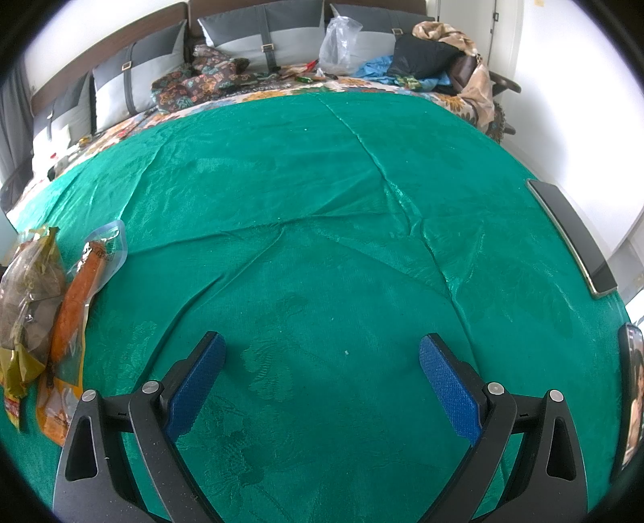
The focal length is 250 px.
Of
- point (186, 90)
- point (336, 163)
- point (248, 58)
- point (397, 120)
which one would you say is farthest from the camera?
point (248, 58)

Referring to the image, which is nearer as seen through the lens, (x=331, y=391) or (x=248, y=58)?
(x=331, y=391)

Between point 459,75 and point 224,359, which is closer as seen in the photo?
point 224,359

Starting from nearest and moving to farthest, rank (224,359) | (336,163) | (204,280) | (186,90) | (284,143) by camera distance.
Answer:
(224,359) → (204,280) → (336,163) → (284,143) → (186,90)

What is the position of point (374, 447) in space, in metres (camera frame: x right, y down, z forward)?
(0.023, 0.076, 0.081)

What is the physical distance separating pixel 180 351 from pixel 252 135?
240 mm

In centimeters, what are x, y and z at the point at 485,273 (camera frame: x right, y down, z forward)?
(10.7, 0.5, 13.1)

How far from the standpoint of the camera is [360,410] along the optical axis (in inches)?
3.59

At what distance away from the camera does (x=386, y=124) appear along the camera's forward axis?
26.7 cm

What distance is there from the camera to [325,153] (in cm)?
21.5

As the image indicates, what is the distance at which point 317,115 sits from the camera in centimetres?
28.7

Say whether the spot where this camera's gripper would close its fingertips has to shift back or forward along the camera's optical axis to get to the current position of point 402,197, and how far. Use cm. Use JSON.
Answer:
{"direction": "forward", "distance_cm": 4.4}

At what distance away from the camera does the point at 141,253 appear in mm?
146

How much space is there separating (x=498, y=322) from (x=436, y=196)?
109 millimetres

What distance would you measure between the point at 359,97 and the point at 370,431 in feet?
1.497

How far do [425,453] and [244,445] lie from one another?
0.255 ft

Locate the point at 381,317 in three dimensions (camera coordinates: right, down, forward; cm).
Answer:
(3.1, 2.6, 11.8)

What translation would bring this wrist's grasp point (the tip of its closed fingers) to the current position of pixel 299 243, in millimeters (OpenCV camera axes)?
(-12, -49, 18)

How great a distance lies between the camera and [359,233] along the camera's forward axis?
0.496 feet

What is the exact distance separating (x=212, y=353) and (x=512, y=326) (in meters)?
0.160

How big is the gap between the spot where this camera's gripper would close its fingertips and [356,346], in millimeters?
26

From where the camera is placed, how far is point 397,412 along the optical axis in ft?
0.294

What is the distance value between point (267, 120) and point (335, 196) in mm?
193

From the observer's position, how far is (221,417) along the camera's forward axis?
0.088 m

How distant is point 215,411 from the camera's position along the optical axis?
0.090 m

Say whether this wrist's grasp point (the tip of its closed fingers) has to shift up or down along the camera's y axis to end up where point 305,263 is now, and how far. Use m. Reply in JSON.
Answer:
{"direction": "up", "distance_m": 0.037}

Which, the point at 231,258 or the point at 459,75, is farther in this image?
the point at 459,75
